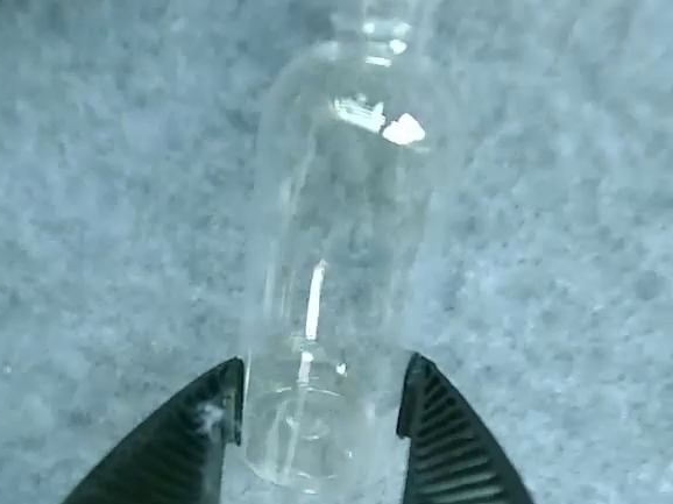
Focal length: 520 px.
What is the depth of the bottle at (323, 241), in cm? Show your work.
Real span ≈ 4.2 cm
Edges: (251, 234), (415, 251)
Span in pixels = √((415 − 251)² + (251 − 234)²) = 165 px
Depth = focal length × real span / span in pixels = 520 × 4.2 / 165 = 13.2 cm
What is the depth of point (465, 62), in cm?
11.7
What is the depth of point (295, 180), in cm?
12.9
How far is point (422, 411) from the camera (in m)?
0.105
